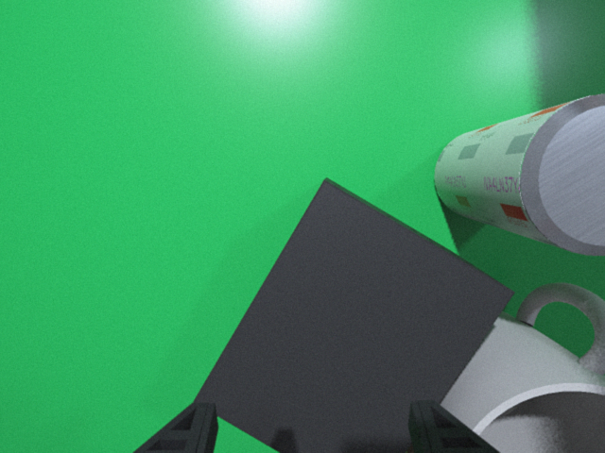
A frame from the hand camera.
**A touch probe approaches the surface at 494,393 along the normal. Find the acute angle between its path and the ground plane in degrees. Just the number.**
0

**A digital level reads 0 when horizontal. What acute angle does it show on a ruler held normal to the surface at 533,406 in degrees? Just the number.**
4

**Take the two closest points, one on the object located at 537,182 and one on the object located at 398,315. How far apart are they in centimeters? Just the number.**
2.1

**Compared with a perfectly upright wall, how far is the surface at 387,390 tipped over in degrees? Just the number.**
90

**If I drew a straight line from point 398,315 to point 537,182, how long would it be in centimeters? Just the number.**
7.6

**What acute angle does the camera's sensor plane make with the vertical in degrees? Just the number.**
82

